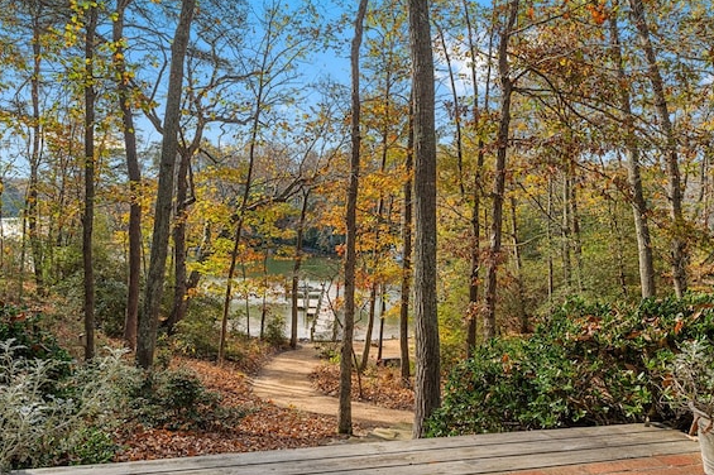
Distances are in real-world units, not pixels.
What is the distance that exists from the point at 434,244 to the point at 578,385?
182 centimetres

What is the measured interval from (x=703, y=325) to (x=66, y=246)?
42.6ft

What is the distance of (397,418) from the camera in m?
8.65

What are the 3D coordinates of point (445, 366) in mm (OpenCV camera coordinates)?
(2037, 2982, 11047)

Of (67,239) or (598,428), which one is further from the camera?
(67,239)

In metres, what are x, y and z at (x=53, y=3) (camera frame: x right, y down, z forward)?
(-5.18, -4.00, 8.29)

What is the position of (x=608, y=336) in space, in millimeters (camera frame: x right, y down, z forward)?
(1656, 653, 3158)

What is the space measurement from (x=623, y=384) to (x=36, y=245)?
1152 cm

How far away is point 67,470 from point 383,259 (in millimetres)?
8891

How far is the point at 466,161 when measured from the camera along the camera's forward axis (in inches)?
395

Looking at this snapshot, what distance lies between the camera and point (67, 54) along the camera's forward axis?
8516 millimetres

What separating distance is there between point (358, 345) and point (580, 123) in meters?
11.9

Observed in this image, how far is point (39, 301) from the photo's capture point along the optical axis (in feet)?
32.9

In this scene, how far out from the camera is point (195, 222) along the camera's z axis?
45.1 ft

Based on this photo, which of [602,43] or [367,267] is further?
[367,267]

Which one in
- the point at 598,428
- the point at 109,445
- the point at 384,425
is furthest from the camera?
the point at 384,425

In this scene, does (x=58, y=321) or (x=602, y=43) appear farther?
(x=58, y=321)

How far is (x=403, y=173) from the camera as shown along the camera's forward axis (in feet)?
32.3

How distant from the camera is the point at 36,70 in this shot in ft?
32.9

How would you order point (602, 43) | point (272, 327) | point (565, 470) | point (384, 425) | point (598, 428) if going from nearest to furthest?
point (565, 470), point (598, 428), point (602, 43), point (384, 425), point (272, 327)

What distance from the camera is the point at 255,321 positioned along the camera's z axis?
65.7ft

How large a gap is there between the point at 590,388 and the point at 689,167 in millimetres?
3695

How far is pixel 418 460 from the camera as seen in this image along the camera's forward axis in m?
2.39
